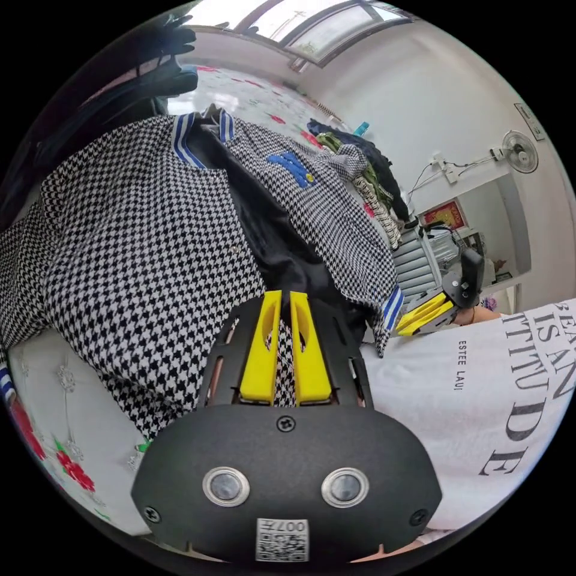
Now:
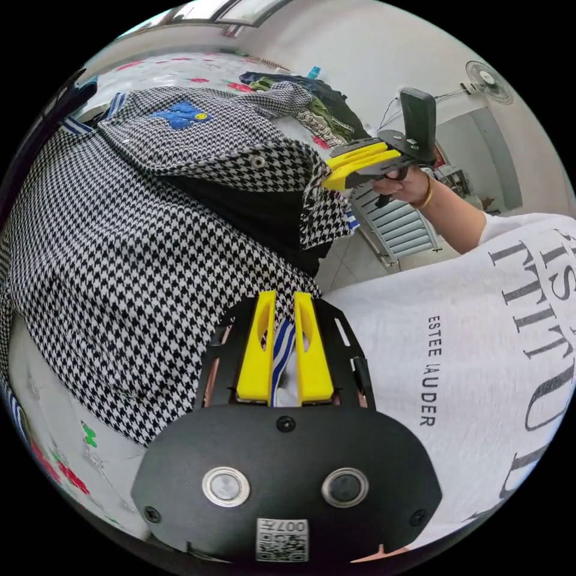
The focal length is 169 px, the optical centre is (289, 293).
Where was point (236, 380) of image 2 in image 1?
on the gripper
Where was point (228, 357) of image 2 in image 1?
on the gripper
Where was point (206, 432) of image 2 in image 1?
on the gripper
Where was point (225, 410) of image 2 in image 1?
on the gripper
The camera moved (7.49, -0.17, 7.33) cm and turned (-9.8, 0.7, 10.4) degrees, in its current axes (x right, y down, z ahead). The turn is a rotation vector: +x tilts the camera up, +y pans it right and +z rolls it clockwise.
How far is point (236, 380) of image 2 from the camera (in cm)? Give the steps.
Same point in image 1: it moves with the camera, so can't triangulate
Depth ~ 6.5 cm
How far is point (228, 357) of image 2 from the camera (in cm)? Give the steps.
Same point in image 1: it moves with the camera, so can't triangulate
Depth ~ 7.5 cm
